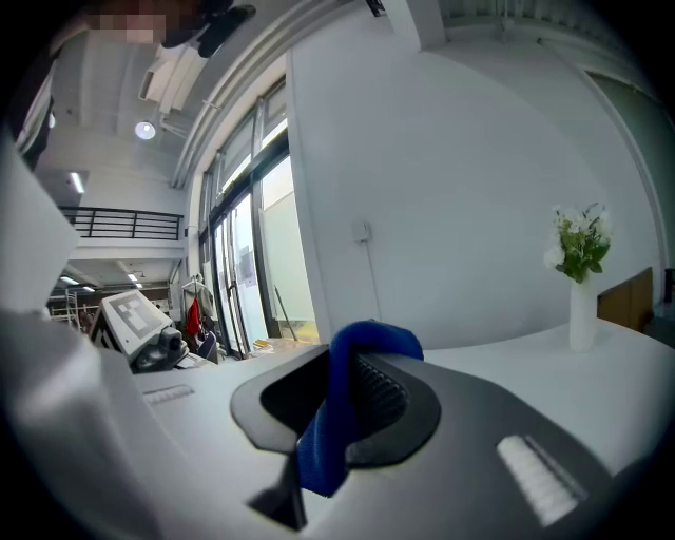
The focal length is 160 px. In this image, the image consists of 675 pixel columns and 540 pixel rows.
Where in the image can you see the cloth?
(326,442)

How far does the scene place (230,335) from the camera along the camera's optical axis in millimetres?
2311

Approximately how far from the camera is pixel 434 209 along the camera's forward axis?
566 millimetres

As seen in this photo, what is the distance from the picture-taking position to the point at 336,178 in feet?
2.592

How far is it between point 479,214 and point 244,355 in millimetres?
2947

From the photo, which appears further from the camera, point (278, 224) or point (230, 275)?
point (230, 275)

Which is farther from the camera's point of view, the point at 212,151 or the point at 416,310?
the point at 212,151

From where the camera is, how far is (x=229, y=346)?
2349 mm

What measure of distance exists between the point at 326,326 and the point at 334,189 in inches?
29.21

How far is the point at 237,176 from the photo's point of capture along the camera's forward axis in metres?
1.800

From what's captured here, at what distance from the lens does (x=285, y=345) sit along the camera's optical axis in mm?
982

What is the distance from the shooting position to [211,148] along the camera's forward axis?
8.140ft

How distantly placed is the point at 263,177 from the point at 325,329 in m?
1.860

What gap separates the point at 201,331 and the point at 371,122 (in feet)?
10.868

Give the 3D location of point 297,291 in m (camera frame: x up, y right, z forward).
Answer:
(-0.202, -0.378, 1.390)

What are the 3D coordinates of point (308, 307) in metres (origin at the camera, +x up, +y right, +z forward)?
(-0.327, -0.272, 1.326)

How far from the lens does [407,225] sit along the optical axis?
62.6 cm

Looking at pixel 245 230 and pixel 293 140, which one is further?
pixel 245 230

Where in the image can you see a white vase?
(579,313)
